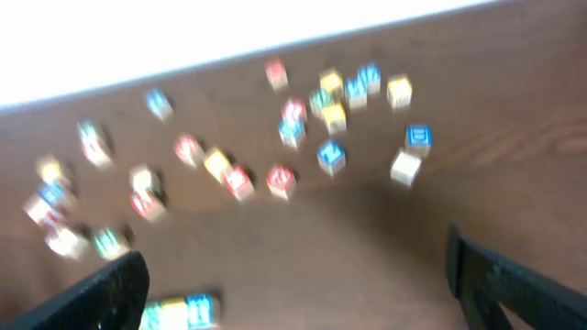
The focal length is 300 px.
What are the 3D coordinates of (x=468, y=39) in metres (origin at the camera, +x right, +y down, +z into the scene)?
(0.329, -0.230, 0.547)

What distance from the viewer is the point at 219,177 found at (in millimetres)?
465

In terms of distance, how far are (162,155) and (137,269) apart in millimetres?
480

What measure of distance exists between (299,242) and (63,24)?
0.594 meters

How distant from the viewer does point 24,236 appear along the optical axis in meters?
0.493

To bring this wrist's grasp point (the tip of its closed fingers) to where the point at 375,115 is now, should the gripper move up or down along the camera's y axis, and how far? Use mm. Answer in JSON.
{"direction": "up", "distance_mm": 116}

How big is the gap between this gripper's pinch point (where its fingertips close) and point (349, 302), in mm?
301

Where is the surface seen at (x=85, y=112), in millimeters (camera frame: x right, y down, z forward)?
(-442, -111, 636)

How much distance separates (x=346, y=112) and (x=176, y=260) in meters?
0.353

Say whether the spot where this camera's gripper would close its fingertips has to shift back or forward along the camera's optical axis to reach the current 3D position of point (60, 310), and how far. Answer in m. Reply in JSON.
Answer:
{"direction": "back", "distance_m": 0.033}

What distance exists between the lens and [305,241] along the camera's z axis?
40.4 centimetres

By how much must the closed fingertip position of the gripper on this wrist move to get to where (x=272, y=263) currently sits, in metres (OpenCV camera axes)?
(-0.024, 0.098, 0.302)

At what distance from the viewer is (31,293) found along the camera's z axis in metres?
0.436

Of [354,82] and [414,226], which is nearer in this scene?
[414,226]

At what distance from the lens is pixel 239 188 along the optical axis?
438 mm

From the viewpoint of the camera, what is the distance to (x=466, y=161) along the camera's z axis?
1.386ft

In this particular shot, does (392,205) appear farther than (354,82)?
No

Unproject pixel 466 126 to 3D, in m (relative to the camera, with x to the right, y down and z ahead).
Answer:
(0.269, -0.058, 0.453)

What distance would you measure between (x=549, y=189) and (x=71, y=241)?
66.9cm

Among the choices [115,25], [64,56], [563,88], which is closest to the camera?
[563,88]

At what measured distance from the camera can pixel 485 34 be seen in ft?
1.791

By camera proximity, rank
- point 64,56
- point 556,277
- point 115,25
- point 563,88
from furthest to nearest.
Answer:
point 64,56 → point 115,25 → point 563,88 → point 556,277

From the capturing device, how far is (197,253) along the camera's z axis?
423 millimetres

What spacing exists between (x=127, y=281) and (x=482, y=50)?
63.5 centimetres

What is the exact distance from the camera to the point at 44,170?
0.522 m

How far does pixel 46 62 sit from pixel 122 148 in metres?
0.279

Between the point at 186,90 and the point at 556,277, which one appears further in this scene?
the point at 186,90
